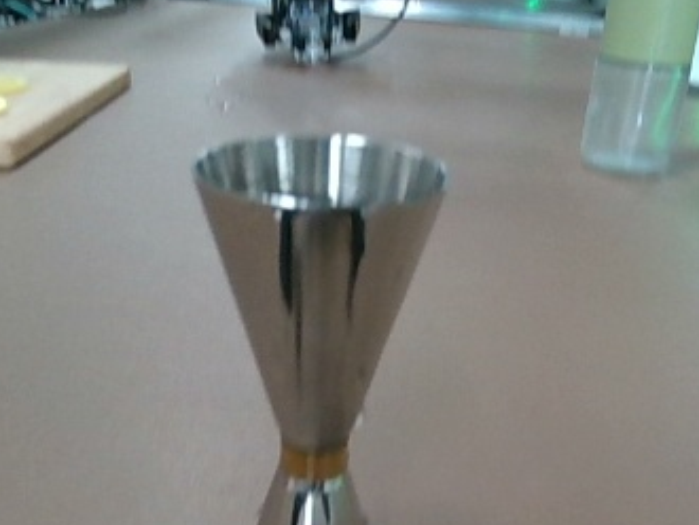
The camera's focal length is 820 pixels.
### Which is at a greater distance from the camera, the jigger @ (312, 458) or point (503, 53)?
point (503, 53)

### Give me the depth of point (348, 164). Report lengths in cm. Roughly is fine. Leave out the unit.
17

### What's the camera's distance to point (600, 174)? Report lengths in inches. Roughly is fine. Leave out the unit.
25

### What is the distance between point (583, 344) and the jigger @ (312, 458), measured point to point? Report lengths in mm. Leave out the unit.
215

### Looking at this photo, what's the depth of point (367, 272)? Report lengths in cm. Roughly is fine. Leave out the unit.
14

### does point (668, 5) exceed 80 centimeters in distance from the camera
No.

